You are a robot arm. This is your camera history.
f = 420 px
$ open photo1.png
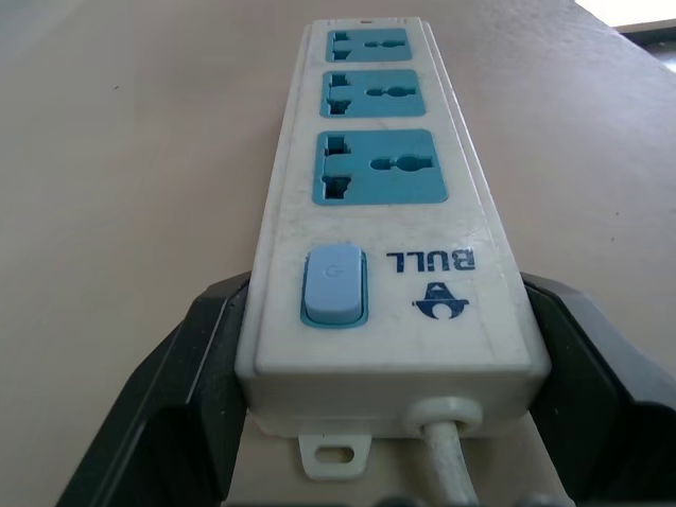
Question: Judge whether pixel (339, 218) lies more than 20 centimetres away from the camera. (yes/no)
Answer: no

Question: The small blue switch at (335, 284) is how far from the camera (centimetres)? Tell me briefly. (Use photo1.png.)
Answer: Approximately 8.1 centimetres.

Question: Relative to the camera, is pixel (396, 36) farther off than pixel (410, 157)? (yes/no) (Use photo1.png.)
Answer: yes

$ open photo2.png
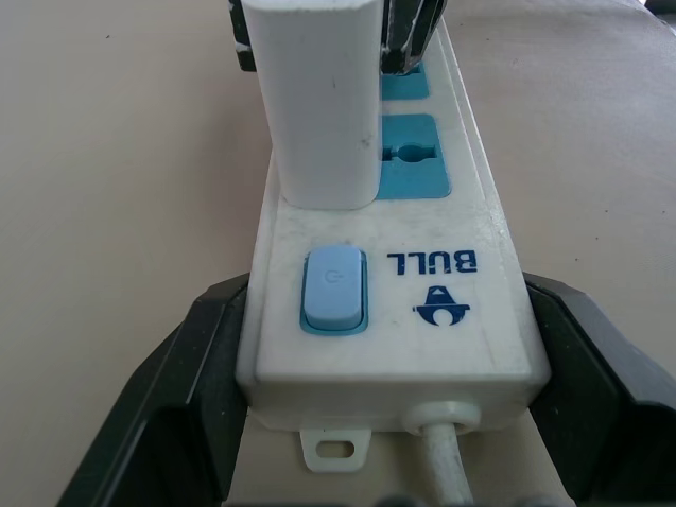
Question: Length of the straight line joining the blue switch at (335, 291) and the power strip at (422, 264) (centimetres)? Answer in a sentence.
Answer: I get 2.0 centimetres.

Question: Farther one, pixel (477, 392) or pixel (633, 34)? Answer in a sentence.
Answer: Pixel (633, 34) sits farther back.

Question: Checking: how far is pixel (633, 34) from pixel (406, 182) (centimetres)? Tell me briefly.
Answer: roughly 19.5 centimetres

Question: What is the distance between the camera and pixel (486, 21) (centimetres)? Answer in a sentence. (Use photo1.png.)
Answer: Pixel (486, 21) sits about 26.4 centimetres away.

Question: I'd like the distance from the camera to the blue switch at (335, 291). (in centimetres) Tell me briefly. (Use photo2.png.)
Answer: About 8.1 centimetres from the camera.

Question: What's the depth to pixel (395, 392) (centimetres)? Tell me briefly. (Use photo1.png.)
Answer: Roughly 7.7 centimetres from the viewpoint.

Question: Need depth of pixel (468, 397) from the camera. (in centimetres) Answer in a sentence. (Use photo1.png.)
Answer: It's roughly 7.7 centimetres from the lens.

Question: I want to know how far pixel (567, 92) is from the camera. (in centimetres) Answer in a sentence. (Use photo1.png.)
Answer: The depth is 20.2 centimetres.

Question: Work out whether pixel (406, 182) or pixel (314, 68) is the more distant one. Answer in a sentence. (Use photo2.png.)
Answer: That would be pixel (406, 182).

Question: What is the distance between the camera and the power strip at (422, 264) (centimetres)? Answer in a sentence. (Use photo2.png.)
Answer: It's about 8.8 centimetres away.

